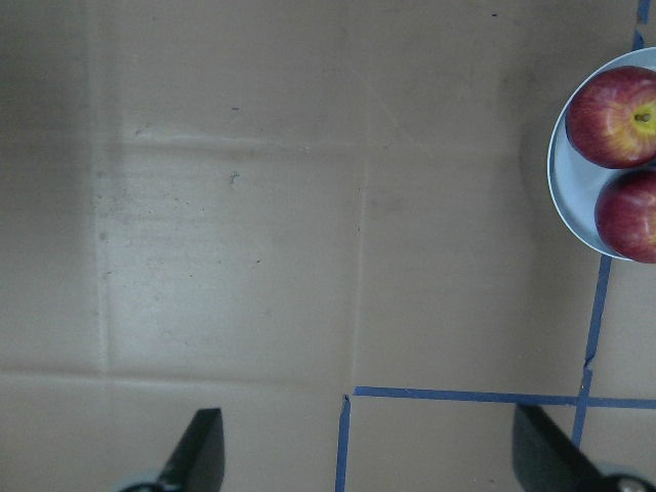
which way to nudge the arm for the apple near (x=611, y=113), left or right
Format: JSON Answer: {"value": "right"}
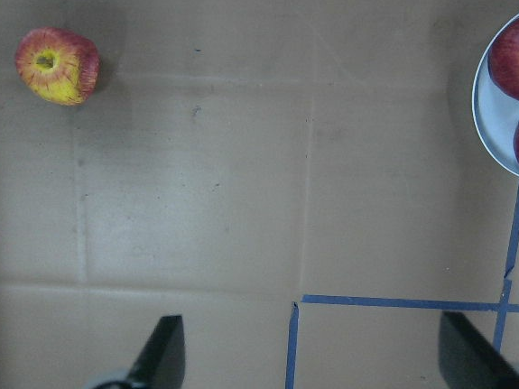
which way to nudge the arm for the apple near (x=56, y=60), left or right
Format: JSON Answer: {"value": "left"}
